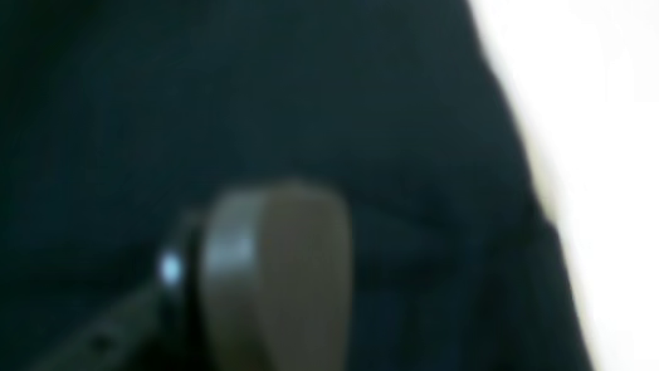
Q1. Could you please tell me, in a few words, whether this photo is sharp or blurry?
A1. Very blurry

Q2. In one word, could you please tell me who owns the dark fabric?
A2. Unknown

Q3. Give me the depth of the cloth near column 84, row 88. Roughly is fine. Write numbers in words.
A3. Two hundred twenty-one millimetres.

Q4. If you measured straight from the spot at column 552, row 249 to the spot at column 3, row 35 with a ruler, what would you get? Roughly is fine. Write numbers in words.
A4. One hundred sixty-four millimetres.

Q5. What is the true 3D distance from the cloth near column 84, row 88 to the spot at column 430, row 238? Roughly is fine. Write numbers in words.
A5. One hundred eight millimetres.

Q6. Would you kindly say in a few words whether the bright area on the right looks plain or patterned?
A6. Plain, no visible pattern

